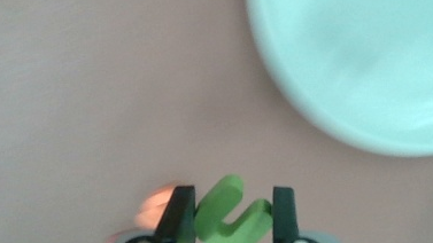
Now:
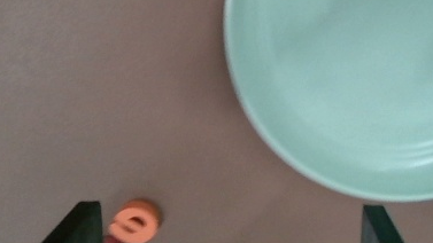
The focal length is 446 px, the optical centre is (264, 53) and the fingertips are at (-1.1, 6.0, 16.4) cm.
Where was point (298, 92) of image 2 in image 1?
[325, 56]
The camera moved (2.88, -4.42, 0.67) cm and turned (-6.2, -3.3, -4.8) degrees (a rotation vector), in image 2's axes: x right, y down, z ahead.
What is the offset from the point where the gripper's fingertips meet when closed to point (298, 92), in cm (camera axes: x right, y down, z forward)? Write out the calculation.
In image 1: (325, 56)
Lens distortion: small
Corrected for the turn = (325, 56) rotated by (6.2, 3.3, 4.8) degrees = (353, 14)
Parallax in y = 14 - 92 = -78 px
Pixels from centre = 14 - 53 = -39 px
Depth = (focal length * move down - pixels from centre * move ahead) / parallax = (446 * (-4.42) - (-39) * 0.67) / (-78) = (-1971.32 - (-26.13)) / (-78) = -1945.19 / (-78) = 24.9 cm
Right of the camera = (x - centre x) * depth / focal length = (298 - 264) * 24.9 / 446 = 1.9 cm
Down from the camera = (y - centre y) * depth / focal length = (92 - 53) * 24.9 / 446 = 2.2 cm
From the fingertips = (right, down, depth) - fingertips = (1.9, 2.2, 24.9) - (-1.1, 6.0, 16.4) = (3.0, -3.8, 8.5) cm
Between the fingers? no
